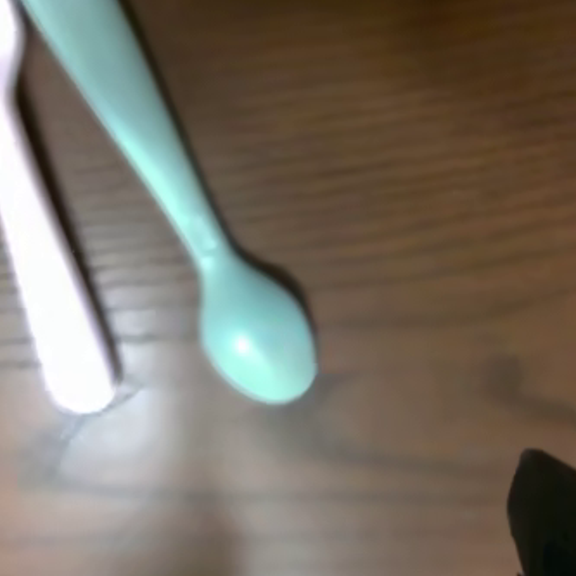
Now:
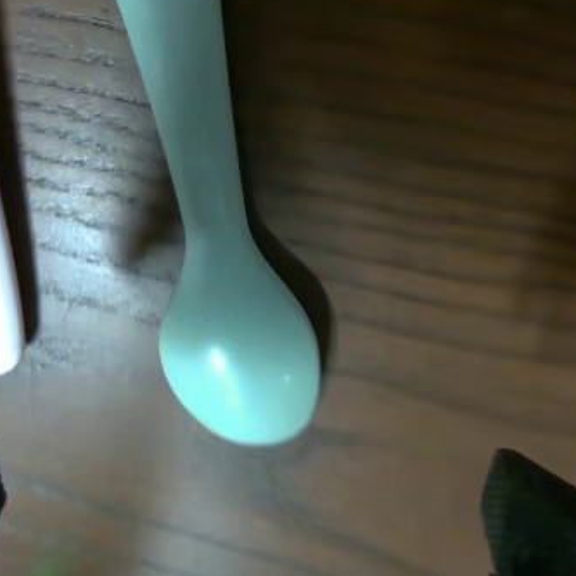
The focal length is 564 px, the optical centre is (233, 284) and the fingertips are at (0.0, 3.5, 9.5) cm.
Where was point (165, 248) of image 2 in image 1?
[188, 283]
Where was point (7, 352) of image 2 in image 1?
[107, 387]
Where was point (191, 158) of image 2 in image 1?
[185, 218]
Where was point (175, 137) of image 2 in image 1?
[171, 207]
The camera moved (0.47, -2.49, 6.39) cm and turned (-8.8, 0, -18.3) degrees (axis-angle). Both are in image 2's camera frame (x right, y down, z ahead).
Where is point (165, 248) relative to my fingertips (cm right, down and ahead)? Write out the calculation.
Same point in image 1: (188, 283)
Lens distortion: small
Corrected for the turn = (188, 283) rotated by (8.8, 0, 18.3) degrees = (204, 183)
Shift in y = 183 - 248 = -65 px
Pixels from centre = 183 - 284 = -101 px
Depth = (focal length · move down - pixels from centre · move ahead) / shift = (564 · (-2.49) - (-101) · 6.39) / (-65) = (-1404.36 - (-645.39)) / (-65) = -758.97 / (-65) = 11.7 cm
Right of the camera = (x - centre x) · depth / focal length = (165 - 233) · 11.7 / 564 = -1.4 cm
Down from the camera = (y - centre y) · depth / focal length = (248 - 284) · 11.7 / 564 = -0.7 cm
From the fingertips = (right, down, depth) - fingertips = (-1.4, -0.7, 11.7) - (0.0, 3.5, 9.5) = (-1.4, -4.2, 2.2) cm
If I closed now, would that point be between the fingertips? no
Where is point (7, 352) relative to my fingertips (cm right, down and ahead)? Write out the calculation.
Same point in image 1: (107, 387)
Lens distortion: small
Corrected for the turn = (107, 387) rotated by (8.8, 0, 18.3) degrees = (96, 257)
Shift in y = 257 - 352 = -95 px
Pixels from centre = 257 - 284 = -27 px
Depth = (focal length · move down - pixels from centre · move ahead) / shift = (564 · (-2.49) - (-27) · 6.39) / (-95) = (-1404.36 - (-172.53)) / (-95) = -1231.83 / (-95) = 13.0 cm
Right of the camera = (x - centre x) · depth / focal length = (7 - 233) · 13.0 / 564 = -5.2 cm
Down from the camera = (y - centre y) · depth / focal length = (352 - 284) · 13.0 / 564 = 1.6 cm
From the fingertips = (right, down, depth) - fingertips = (-5.2, 1.6, 13.0) - (0.0, 3.5, 9.5) = (-5.2, -1.9, 3.5) cm
If I closed now, would that point be between the fingertips? no
